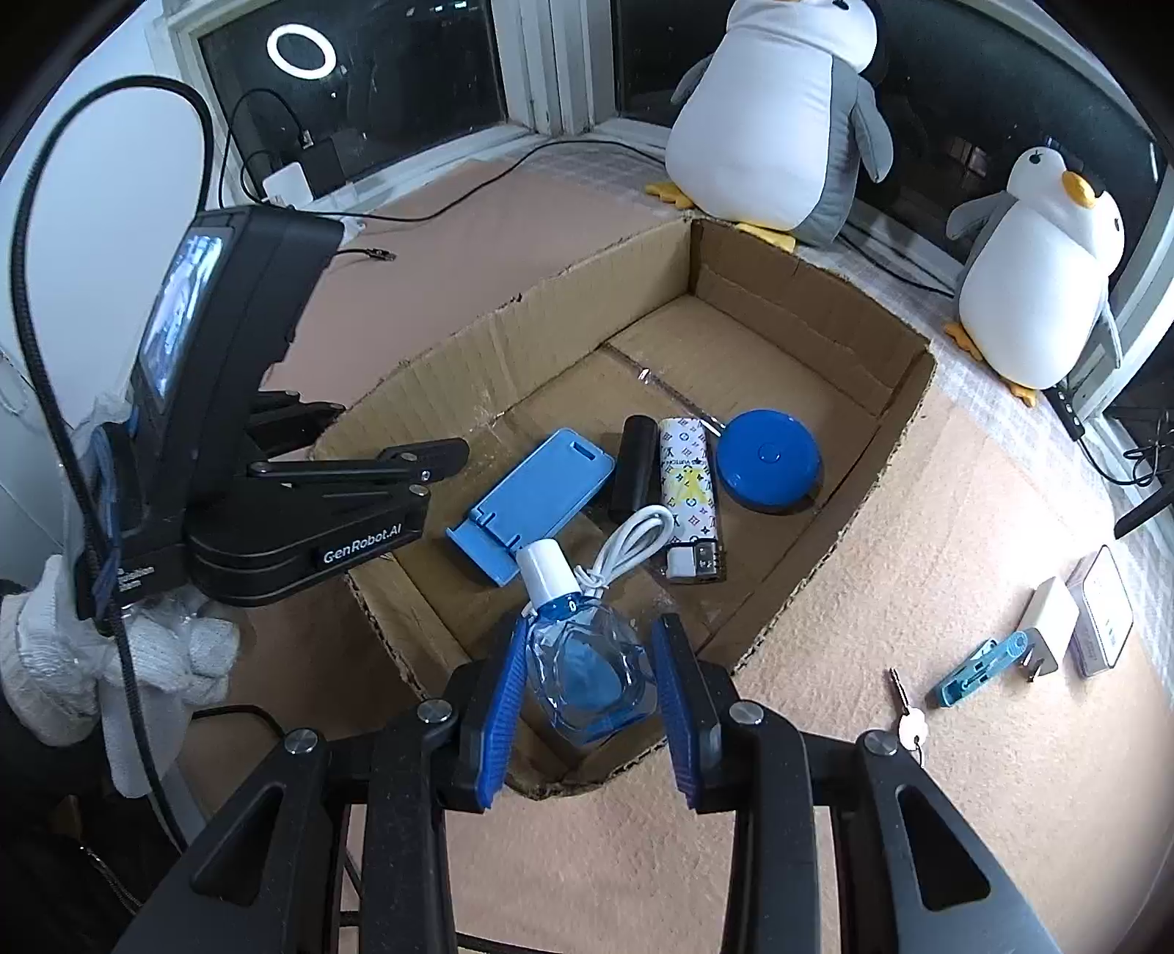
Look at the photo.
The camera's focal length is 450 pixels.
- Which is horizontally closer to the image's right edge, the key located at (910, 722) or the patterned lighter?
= the key
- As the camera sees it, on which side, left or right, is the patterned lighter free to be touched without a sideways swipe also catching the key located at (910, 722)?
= left
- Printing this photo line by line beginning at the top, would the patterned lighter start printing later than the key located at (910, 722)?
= no
